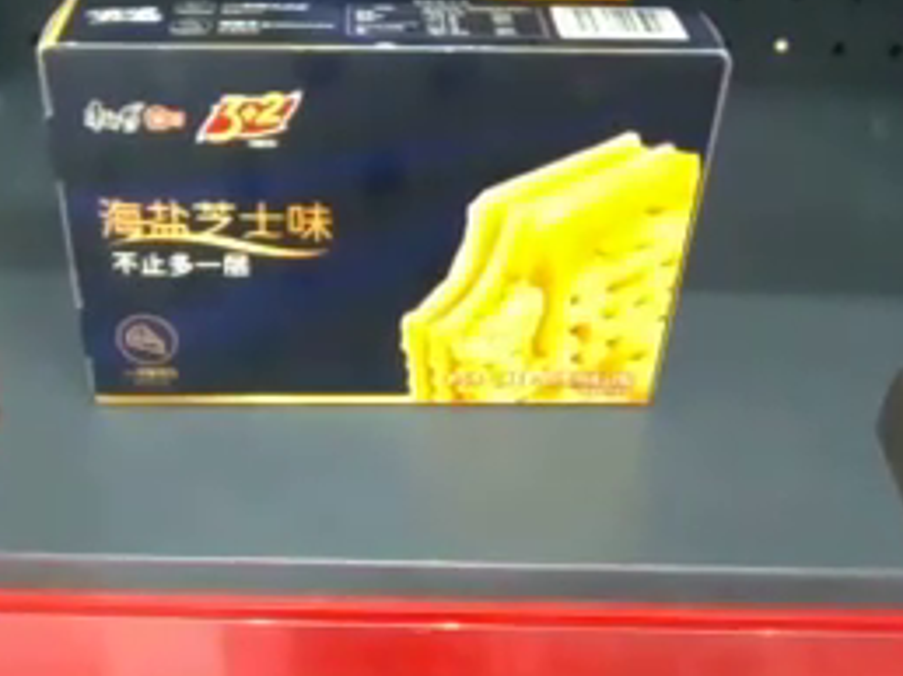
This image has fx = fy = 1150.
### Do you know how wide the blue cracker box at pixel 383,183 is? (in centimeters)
I'd estimate 10 centimeters.

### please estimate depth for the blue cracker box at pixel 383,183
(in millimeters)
Somewhere near 280 millimeters.

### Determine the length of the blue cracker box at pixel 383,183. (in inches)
I'd say 6 inches.

